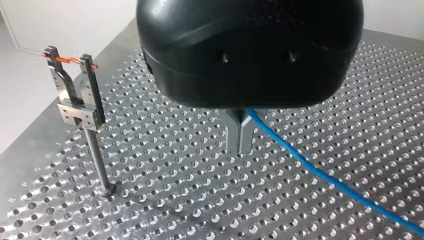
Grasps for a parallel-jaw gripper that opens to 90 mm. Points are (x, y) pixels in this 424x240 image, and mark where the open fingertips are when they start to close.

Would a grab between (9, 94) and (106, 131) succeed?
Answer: No

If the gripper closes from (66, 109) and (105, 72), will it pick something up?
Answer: Yes

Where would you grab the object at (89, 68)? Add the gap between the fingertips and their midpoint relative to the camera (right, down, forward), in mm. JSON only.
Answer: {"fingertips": [[32, 76], [128, 104]], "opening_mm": 81, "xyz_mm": [-102, -30, 229]}

